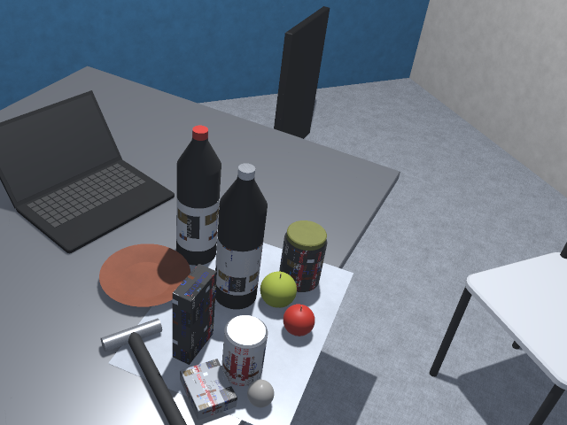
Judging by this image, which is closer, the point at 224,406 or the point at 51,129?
the point at 224,406

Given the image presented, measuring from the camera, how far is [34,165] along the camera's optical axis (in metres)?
1.390

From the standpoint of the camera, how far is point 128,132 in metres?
1.684

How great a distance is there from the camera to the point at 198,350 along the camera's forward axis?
1.097m

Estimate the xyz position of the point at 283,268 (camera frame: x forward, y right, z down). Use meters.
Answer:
(1.245, -0.001, 0.116)

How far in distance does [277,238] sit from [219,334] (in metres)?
0.319

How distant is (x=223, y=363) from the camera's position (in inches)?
41.41

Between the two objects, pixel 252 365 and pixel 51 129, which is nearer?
pixel 252 365

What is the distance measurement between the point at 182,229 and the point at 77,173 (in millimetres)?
399

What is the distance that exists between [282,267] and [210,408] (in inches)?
13.87

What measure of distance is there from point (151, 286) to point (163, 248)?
0.103 meters

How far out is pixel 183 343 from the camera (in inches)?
41.43

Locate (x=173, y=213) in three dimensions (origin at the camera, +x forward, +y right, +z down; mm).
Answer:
(1420, -262, 3)

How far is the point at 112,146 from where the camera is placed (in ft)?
5.042

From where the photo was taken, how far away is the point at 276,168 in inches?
63.85

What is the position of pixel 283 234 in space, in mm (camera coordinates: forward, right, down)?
(1407, -1, 51)

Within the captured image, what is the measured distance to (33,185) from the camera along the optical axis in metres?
1.385

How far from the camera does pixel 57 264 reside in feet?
4.078

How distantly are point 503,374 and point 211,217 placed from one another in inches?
57.90

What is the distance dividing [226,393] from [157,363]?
150 millimetres
